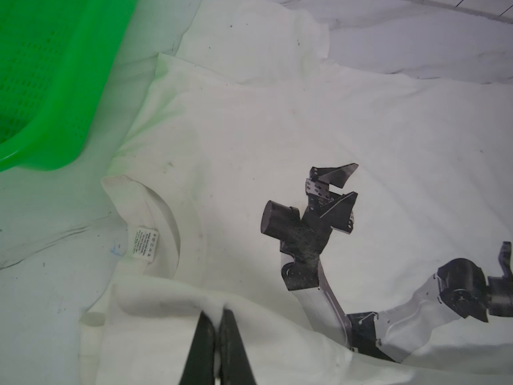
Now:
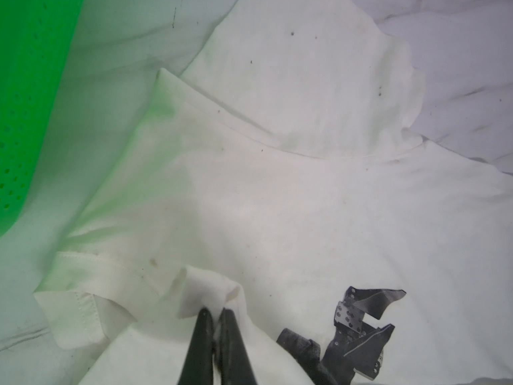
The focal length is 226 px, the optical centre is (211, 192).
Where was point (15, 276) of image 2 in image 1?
[72, 190]
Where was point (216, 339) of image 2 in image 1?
on the gripper
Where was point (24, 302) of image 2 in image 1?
[76, 207]
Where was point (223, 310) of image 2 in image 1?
on the gripper
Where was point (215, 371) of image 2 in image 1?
on the gripper
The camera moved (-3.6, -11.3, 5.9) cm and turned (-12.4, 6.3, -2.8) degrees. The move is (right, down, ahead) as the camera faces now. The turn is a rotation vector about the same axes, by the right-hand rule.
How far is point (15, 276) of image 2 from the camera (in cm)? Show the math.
Match in image 1: (72, 190)
Lens distortion: small, but non-square pixels can throw off triangulation
Estimated depth: about 15.3 cm
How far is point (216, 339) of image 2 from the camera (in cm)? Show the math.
Match in image 1: it moves with the camera, so can't triangulate
Estimated depth: about 8.0 cm
